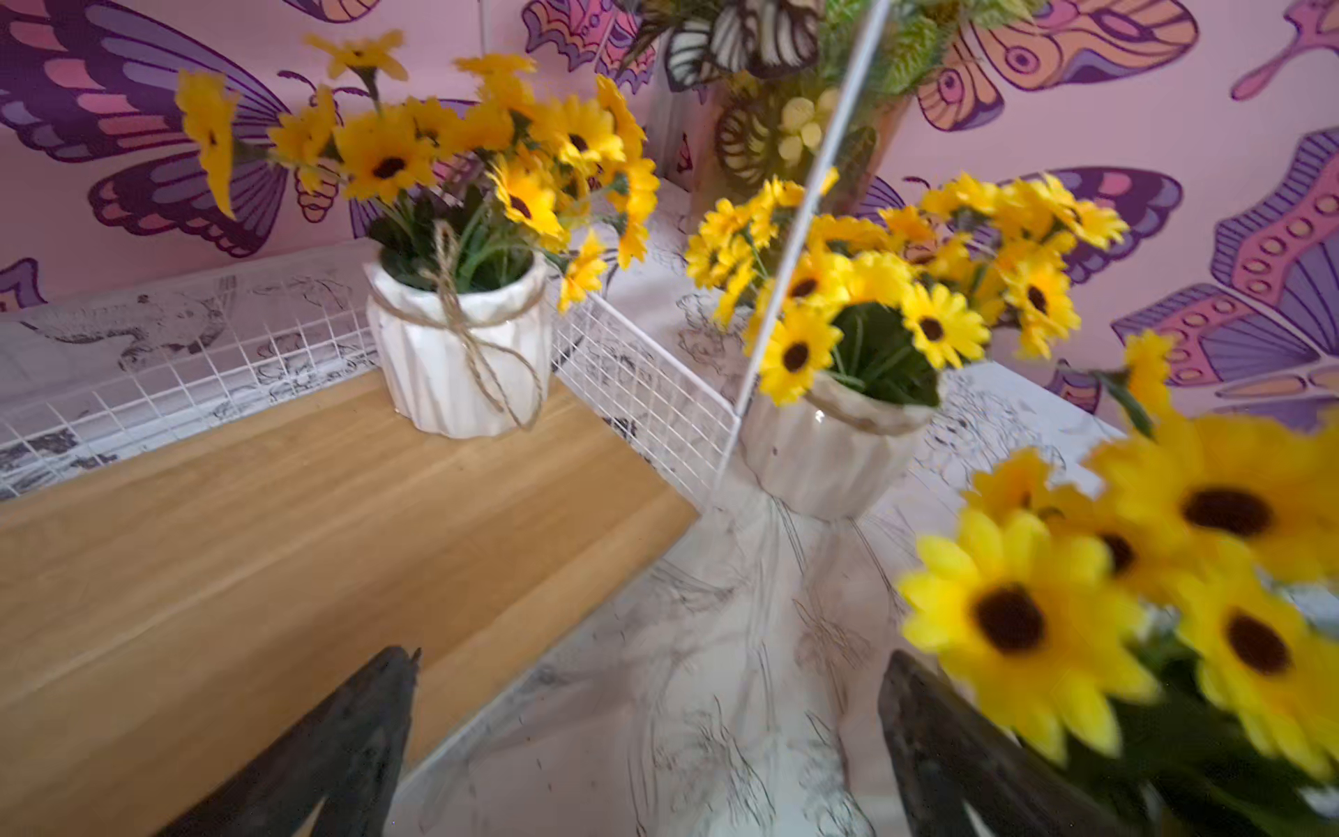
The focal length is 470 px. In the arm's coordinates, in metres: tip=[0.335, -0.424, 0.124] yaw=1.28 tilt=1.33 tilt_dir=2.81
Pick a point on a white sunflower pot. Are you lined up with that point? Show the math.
White sunflower pot: pixel (830, 448)
Spot straight below the gripper: (599, 811)
Offset right in the image ≈ 0.104 m
Offset up in the image ≈ 0.132 m
Image right, in the arm's axes = (cos(yaw), sin(yaw)) = (cos(1.28), sin(1.28)) = (0.287, 0.958)
Image up, in the arm's axes = (-sin(yaw), cos(yaw)) = (-0.958, 0.287)
Move = offset right · image right + offset up · image up = 0.104 · (0.287, 0.958) + 0.132 · (-0.958, 0.287) = (-0.097, 0.138) m
Target = tip + move = (0.335, -0.424) + (-0.097, 0.138) = (0.238, -0.286) m
Length of the move = √((-0.097)² + 0.138²) = 0.169 m
Lined up (within 0.02 m)? 0.169 ≥ 0.02, so no
